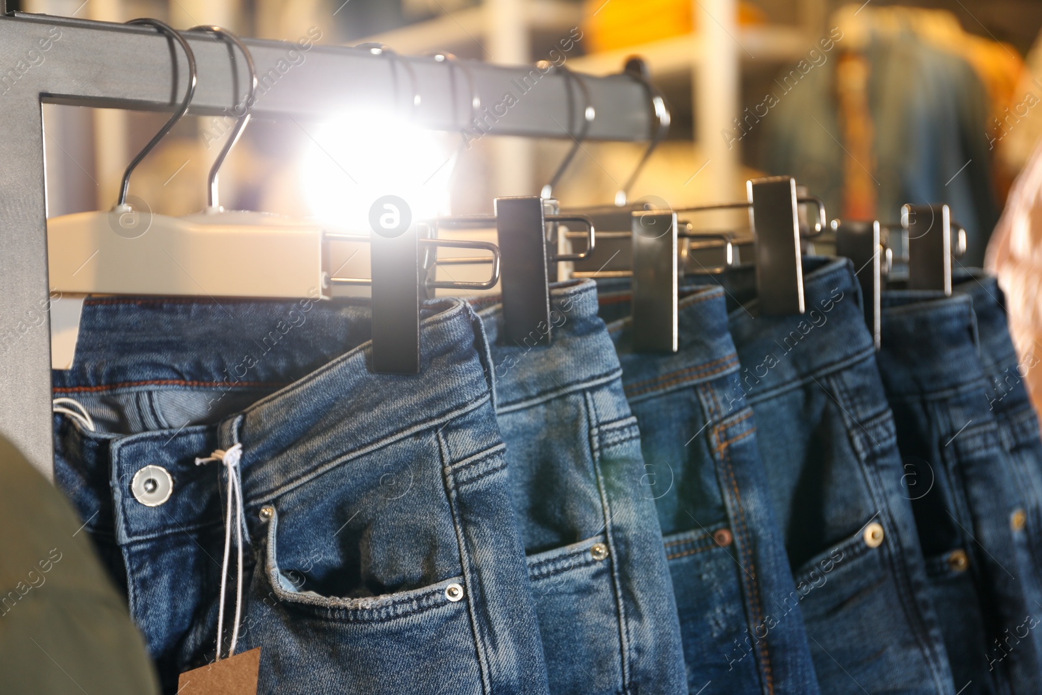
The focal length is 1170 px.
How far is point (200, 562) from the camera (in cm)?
49.0
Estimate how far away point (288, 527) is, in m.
0.467
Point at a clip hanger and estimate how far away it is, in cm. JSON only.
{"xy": [526, 260], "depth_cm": 48.5}
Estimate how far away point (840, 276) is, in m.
0.570
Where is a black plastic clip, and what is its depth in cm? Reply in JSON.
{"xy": [396, 302], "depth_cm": 46.0}
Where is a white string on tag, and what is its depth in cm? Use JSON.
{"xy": [238, 507], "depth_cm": 46.6}
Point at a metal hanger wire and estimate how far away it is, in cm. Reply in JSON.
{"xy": [176, 113], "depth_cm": 47.8}
